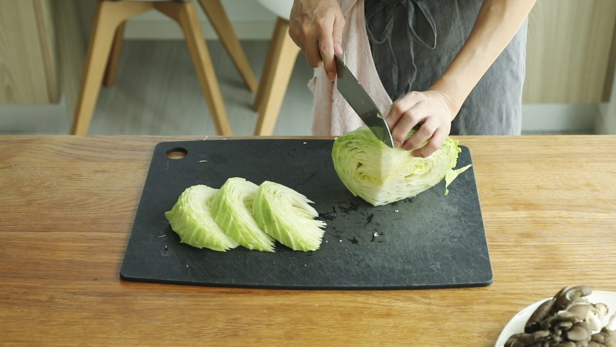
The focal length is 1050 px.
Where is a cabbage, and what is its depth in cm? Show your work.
Location: (390, 167)
Endpoints: (334, 163), (465, 169)
Apparent span = √((465 − 334)² + (169 − 163)²) = 131 px
Physical span ≈ 16.7 cm
Distance from the camera = focal length × physical span / apparent span = 1050 × 16.7 / 131 = 133.9 cm
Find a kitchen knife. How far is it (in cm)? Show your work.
Location: (362, 102)
Endpoints: (334, 55), (391, 147)
Apparent span = √((391 − 334)² + (147 − 55)²) = 108 px
Physical span ≈ 13.6 cm
Distance from the camera = focal length × physical span / apparent span = 1050 × 13.6 / 108 = 132.2 cm
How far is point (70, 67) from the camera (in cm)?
258.4
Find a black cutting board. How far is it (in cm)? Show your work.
Location: (348, 238)
Endpoints: (138, 211), (486, 244)
Apparent span = √((486 − 138)² + (244 − 211)²) = 350 px
Physical span ≈ 43.0 cm
Distance from the camera = focal length × physical span / apparent span = 1050 × 43.0 / 350 = 129.0 cm
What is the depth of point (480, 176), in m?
1.381
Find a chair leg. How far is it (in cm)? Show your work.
Location: (275, 78)
Endpoints: (261, 134), (287, 20)
Apparent span = √((287 − 261)² + (134 − 20)²) = 117 px
Physical span ≈ 25.4 cm
Distance from the camera = focal length × physical span / apparent span = 1050 × 25.4 / 117 = 227.9 cm
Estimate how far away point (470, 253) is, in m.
1.260
